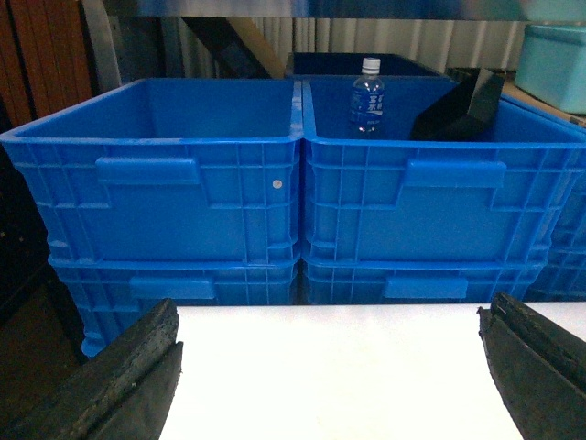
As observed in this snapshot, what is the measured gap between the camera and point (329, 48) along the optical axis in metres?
1.705

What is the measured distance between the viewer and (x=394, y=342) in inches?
16.30

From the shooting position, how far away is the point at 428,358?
39.6cm

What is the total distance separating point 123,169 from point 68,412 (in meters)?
0.345

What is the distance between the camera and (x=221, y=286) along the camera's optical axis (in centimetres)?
46.1

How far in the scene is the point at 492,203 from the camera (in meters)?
0.409

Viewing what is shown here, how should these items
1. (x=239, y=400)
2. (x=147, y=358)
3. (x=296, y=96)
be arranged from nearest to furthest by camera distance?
(x=147, y=358) → (x=239, y=400) → (x=296, y=96)

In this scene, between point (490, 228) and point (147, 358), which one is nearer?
point (147, 358)

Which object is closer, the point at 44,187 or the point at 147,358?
the point at 147,358

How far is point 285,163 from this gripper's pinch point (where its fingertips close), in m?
0.298

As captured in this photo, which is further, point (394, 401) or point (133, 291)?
point (133, 291)

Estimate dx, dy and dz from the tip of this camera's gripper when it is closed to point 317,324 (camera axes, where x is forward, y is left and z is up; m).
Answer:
(0.336, -0.010, -0.091)

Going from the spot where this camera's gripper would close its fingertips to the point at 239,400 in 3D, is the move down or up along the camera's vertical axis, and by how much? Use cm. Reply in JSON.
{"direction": "down", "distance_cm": 14.1}

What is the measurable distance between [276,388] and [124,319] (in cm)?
24.9

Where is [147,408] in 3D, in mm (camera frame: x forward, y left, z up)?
(83, 35, -41)

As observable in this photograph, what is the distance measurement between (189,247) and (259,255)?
8.2cm

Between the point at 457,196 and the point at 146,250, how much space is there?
0.359 meters

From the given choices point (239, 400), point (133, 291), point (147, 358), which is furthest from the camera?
point (133, 291)

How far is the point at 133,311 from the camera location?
18.78 inches

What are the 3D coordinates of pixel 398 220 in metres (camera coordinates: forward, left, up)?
(0.423, -0.111, 0.010)

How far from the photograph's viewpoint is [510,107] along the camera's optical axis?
54.3 cm

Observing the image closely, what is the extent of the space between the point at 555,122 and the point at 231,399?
49.6cm

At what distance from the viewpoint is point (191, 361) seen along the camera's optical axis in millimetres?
388

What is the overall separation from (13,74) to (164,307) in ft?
2.821

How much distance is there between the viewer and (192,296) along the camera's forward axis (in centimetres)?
45.3

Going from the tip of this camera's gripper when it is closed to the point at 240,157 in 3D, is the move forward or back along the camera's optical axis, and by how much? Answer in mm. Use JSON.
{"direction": "forward", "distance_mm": 273}

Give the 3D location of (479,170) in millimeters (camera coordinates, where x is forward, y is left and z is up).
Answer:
(375, -181, 60)
